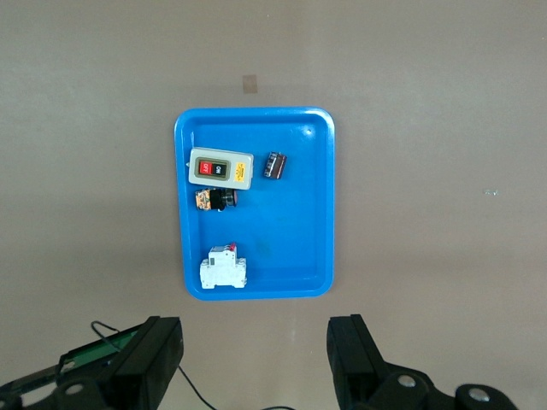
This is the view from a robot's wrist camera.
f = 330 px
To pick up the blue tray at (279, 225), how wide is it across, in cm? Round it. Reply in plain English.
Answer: 26 cm
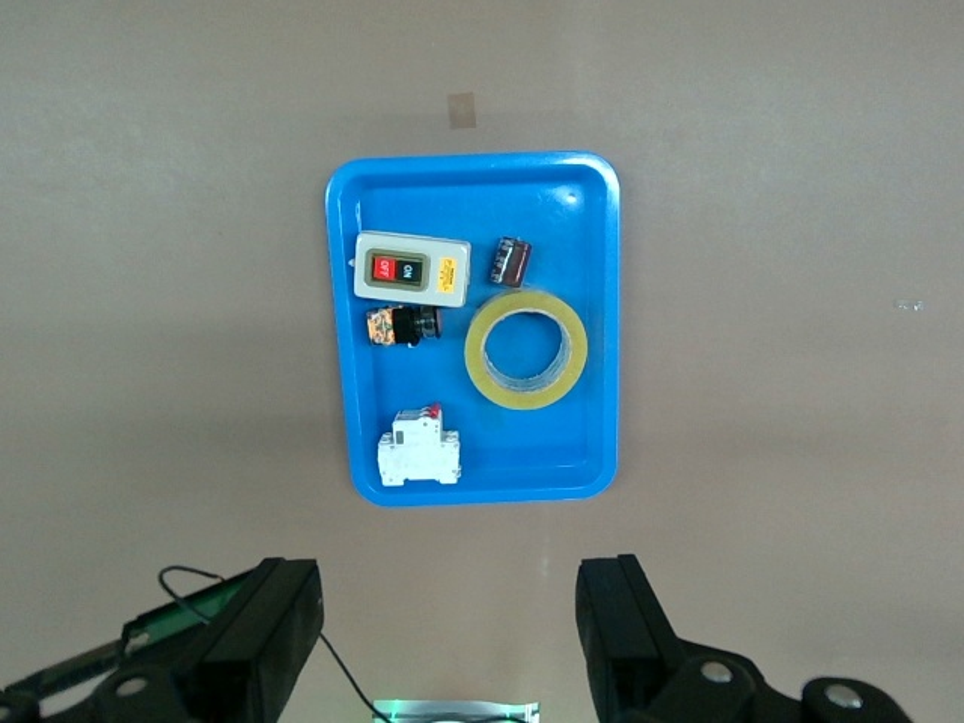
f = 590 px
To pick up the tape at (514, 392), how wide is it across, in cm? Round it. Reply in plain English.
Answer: 11 cm
